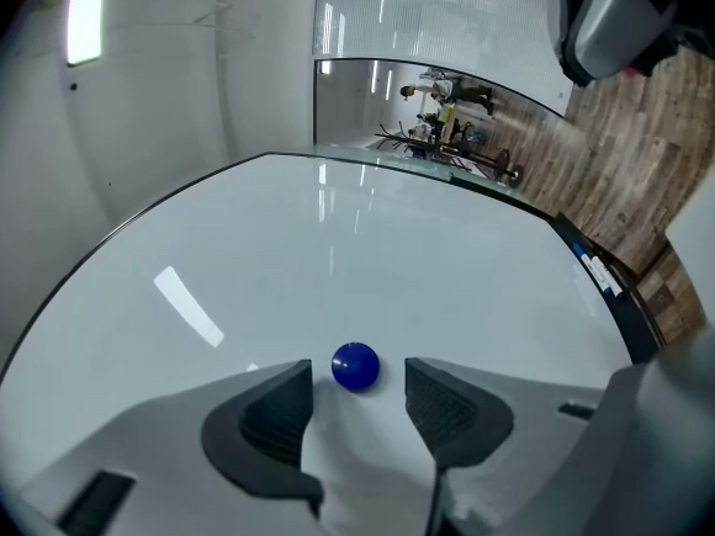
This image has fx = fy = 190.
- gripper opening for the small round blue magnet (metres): 0.03
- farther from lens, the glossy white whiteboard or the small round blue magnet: glossy white whiteboard
